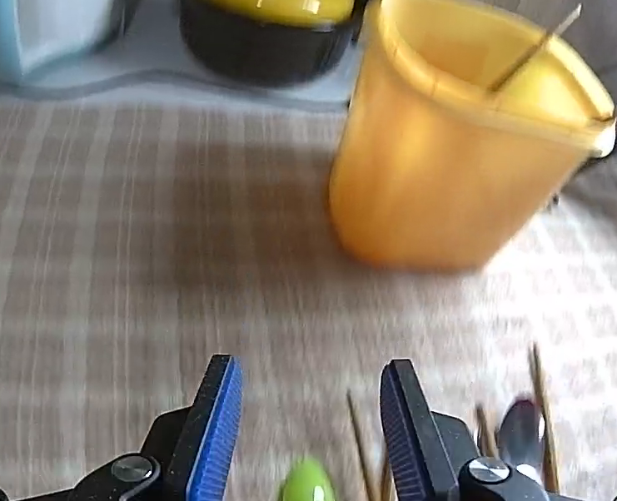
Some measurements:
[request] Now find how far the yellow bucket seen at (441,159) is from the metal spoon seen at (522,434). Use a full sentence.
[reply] The yellow bucket seen at (441,159) lies at a distance from the metal spoon seen at (522,434) of about 16.3 centimetres.
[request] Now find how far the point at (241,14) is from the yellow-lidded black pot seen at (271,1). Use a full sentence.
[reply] The point at (241,14) lies at a distance from the yellow-lidded black pot seen at (271,1) of about 2.4 centimetres.
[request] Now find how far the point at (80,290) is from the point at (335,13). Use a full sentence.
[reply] The point at (80,290) lies at a distance from the point at (335,13) of about 27.6 centimetres.
